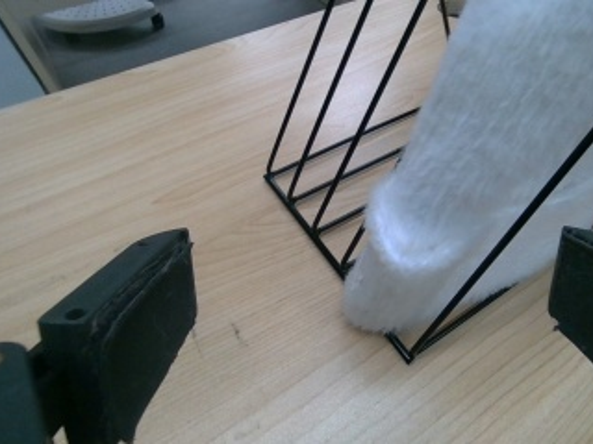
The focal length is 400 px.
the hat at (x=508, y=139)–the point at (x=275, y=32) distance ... 35.8 cm
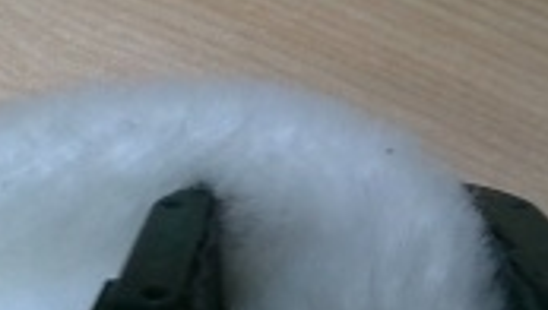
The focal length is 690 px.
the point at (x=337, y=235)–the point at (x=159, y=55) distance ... 6.1 cm
